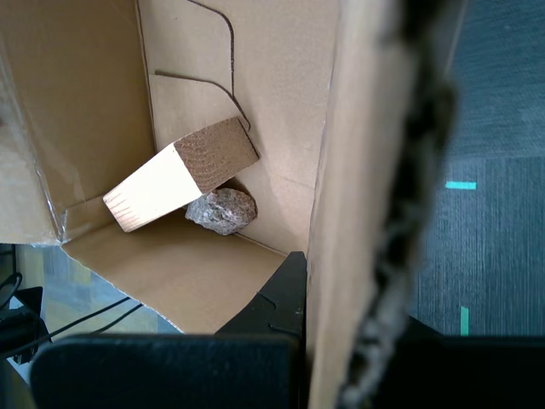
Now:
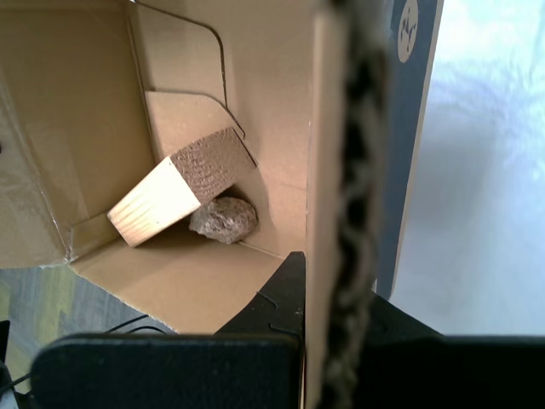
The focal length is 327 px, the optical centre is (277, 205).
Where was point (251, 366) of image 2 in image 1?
on the gripper
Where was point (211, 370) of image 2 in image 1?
on the gripper
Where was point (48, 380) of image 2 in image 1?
on the gripper
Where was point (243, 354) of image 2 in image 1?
on the gripper
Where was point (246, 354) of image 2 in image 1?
on the gripper
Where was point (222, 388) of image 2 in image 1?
on the gripper
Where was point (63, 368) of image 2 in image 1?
on the gripper
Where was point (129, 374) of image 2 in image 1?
on the gripper
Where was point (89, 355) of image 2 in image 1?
on the gripper
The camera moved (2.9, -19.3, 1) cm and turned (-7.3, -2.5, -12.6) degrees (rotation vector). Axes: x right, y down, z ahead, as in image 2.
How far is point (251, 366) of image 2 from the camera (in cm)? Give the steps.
Same point in image 1: it moves with the camera, so can't triangulate
Depth ≈ 3.3 cm
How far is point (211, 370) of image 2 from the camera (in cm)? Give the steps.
Same point in image 1: it moves with the camera, so can't triangulate
Depth ≈ 3.3 cm
